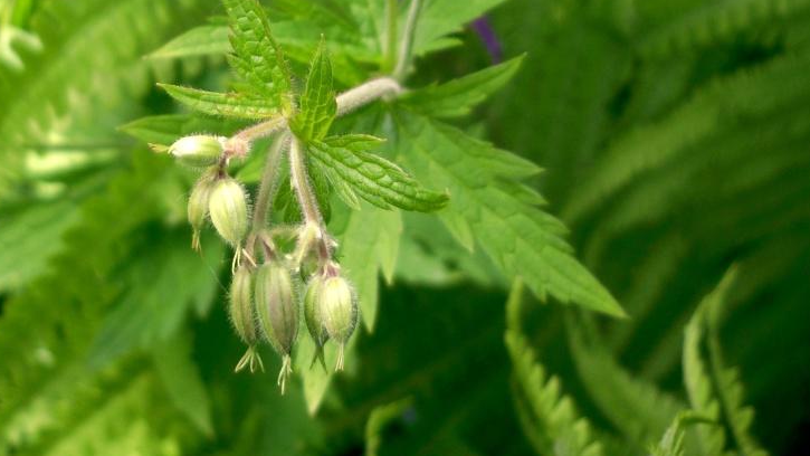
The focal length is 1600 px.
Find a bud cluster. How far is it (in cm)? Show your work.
Pixel: (269, 266)
Opposite edges: (189, 135), (336, 369)
Size in the image = sqrt((336 - 189)**2 + (369 - 135)**2) = 276 px
True size ~ 2.9 cm
Distance = focal length * true size / size in the image = 1600 * 2.9 / 276 = 16.8 cm
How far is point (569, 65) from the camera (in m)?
0.270
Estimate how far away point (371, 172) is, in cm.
16.8
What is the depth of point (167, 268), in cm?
24.7
